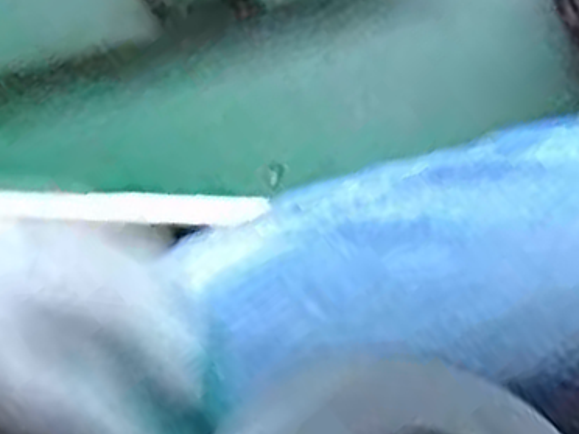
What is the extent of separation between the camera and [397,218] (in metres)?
0.428

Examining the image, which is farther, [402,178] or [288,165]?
[288,165]

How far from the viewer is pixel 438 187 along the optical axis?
1.420ft

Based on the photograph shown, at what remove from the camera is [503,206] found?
412 mm

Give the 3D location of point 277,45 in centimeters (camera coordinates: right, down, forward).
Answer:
(-0.5, -7.6, 54.5)

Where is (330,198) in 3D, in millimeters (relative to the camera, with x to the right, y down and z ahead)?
(15, -7, 455)

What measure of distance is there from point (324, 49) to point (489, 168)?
0.457 ft

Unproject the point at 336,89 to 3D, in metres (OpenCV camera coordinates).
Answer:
(0.021, -0.056, 0.536)

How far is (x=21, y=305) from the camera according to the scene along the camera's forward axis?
0.347 metres

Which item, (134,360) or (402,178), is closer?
(134,360)

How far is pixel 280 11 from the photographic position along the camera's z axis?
0.547 metres

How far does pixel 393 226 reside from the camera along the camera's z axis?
0.426 meters

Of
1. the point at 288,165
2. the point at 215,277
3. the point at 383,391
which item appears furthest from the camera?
the point at 288,165

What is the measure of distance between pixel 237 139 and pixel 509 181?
0.516 feet

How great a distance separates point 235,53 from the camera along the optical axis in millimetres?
547

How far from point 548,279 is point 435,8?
0.604 ft

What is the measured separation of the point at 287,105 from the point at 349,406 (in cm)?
22.2

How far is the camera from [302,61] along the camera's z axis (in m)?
0.541

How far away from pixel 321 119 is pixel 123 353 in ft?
0.676

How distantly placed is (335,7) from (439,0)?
0.046 meters

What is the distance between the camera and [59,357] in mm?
350

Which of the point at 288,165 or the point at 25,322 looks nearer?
the point at 25,322

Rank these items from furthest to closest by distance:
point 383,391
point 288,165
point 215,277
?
point 288,165 > point 215,277 > point 383,391
